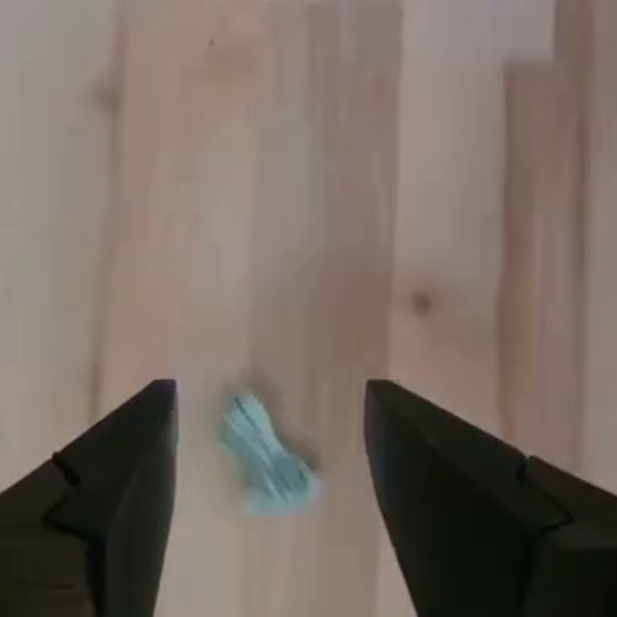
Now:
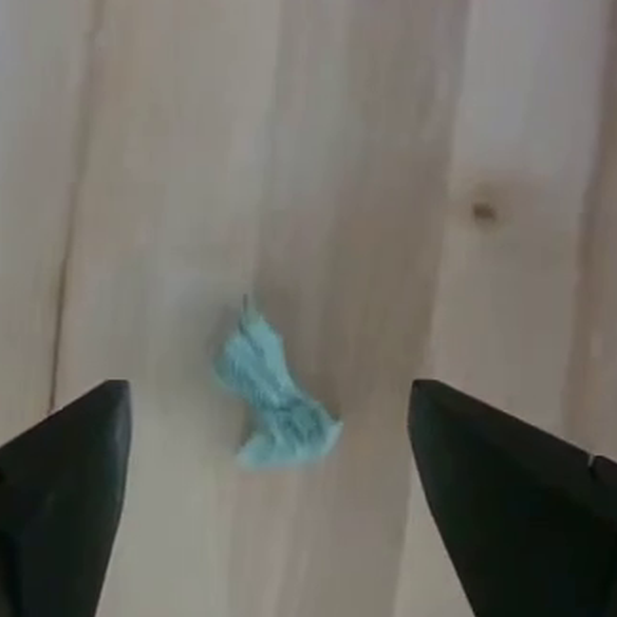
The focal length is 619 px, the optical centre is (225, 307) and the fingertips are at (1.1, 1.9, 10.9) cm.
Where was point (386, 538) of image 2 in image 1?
[361, 568]
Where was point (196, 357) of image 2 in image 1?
[203, 428]
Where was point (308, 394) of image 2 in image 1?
[293, 453]
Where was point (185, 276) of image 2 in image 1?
[191, 365]
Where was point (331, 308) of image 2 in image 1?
[306, 385]
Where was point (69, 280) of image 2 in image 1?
[101, 372]
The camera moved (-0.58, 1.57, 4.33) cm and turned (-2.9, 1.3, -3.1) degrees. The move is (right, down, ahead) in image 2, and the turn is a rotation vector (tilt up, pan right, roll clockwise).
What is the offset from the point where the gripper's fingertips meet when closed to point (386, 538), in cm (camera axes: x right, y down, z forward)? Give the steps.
Same point in image 1: (361, 568)
Lens distortion: small
With the camera's turn undone = (361, 568) rotated by (2.9, -1.3, 3.1) degrees = (331, 537)
Parallax in x = 331 - 386 = -55 px
Pixels from centre = 331 - 225 = 106 px
Depth = (focal length · move right - pixels from centre · move ahead) / parallax = (619 · (-0.58) - 106 · 4.33) / (-55) = (-359.02 - 458.98) / (-55) = -818 / (-55) = 14.9 cm
Right of the camera = (x - centre x) · depth / focal length = (386 - 225) · 14.9 / 619 = 3.9 cm
Down from the camera = (y - centre y) · depth / focal length = (538 - 307) · 14.9 / 619 = 5.6 cm
From the fingertips = (right, down, depth) - fingertips = (3.9, 5.6, 14.9) - (1.1, 1.9, 10.9) = (2.8, 3.7, 4.0) cm
Between the fingers? no
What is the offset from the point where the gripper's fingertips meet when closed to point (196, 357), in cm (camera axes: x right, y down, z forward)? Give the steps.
Same point in image 1: (203, 428)
Lens distortion: small
With the camera's turn undone = (203, 428) rotated by (2.9, -1.3, 3.1) degrees = (184, 394)
Parallax in y = 394 - 357 = 37 px
Pixels from centre = 394 - 307 = 87 px
Depth = (focal length · move down - pixels from centre · move ahead) / parallax = (619 · 1.57 - 87 · 4.33) / 37 = (971.83 - 376.71) / 37 = 595.12 / 37 = 16.1 cm
Right of the camera = (x - centre x) · depth / focal length = (196 - 225) · 16.1 / 619 = -0.8 cm
Down from the camera = (y - centre y) · depth / focal length = (357 - 307) · 16.1 / 619 = 1.3 cm
From the fingertips = (right, down, depth) - fingertips = (-0.8, 1.3, 16.1) - (1.1, 1.9, 10.9) = (-1.9, -0.6, 5.2) cm
Between the fingers? no
